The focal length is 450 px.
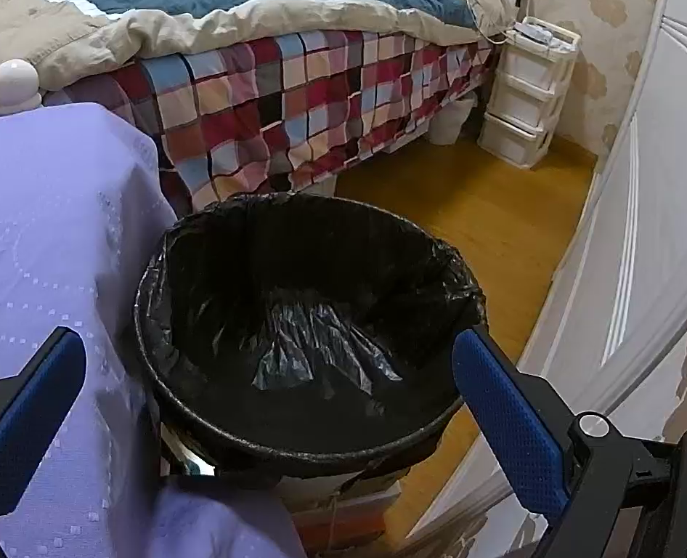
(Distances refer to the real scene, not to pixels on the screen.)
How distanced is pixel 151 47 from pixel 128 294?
391 millimetres

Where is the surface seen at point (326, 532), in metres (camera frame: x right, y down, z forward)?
(-0.010, 0.386, 0.603)

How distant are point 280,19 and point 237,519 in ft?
2.39

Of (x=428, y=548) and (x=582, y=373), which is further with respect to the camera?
(x=428, y=548)

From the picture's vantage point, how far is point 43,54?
39.0 centimetres

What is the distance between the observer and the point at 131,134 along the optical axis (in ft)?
1.30

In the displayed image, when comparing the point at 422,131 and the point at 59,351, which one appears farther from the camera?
the point at 422,131

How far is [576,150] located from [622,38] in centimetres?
58.1

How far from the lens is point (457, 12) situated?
1.18 metres

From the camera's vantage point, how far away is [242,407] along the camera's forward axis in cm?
35.6

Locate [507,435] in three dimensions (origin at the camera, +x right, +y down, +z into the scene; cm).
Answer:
(3.4, 3.3, 8.4)

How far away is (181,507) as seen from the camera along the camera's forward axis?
0.863ft

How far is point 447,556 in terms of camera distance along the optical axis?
1.133 feet

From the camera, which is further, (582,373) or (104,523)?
(582,373)

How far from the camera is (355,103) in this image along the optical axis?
38.31 inches

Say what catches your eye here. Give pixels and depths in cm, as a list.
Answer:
- black-lined bin [305, 327]: 46.1 cm

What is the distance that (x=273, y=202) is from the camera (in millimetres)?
424

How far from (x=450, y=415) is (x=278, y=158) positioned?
0.68 m
